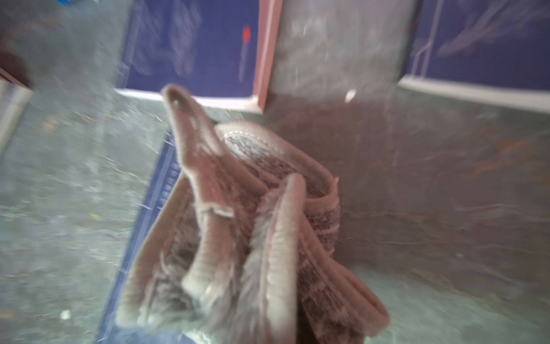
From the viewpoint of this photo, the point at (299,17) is 0.145 m away.
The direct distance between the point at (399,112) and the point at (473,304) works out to 0.115 m.
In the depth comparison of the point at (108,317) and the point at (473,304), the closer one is the point at (473,304).
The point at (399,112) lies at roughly 0.128 m from the camera.
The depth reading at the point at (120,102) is 0.172 m.
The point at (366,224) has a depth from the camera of 0.127 m.
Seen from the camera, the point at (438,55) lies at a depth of 0.116 m.
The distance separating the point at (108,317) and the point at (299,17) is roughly 0.270 m.
